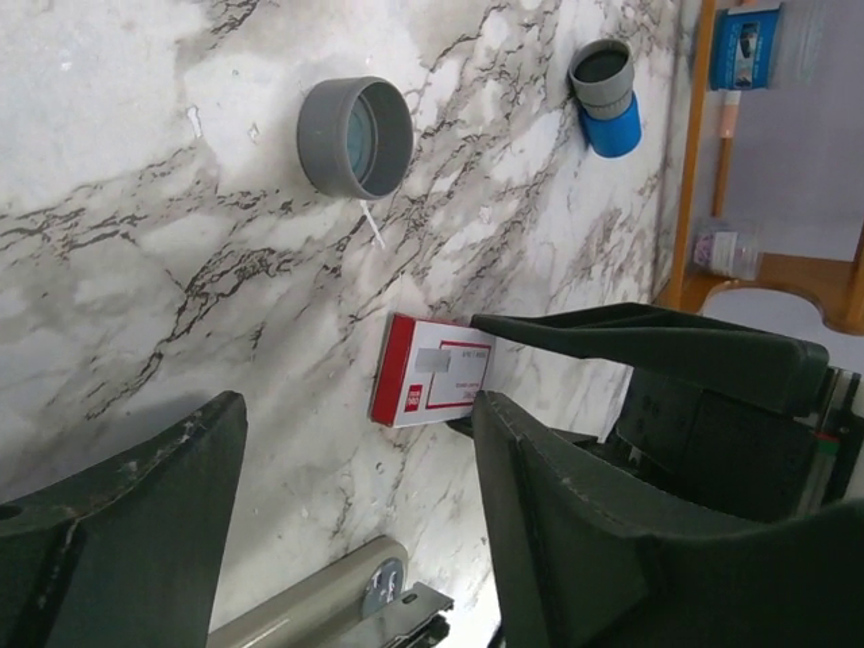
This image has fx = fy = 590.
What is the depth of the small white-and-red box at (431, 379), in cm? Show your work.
Actual size ≈ 4.0 cm
Opposite edges: (422, 423), (443, 323)
Size in pixels = √((443 - 422)² + (423 - 323)²) = 102 px
Depth = focal length · actual size / size in pixels = 590 · 4.0 / 102 = 23.1 cm
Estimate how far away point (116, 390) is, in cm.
13.0
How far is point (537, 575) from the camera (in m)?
0.09
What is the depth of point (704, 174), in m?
0.55
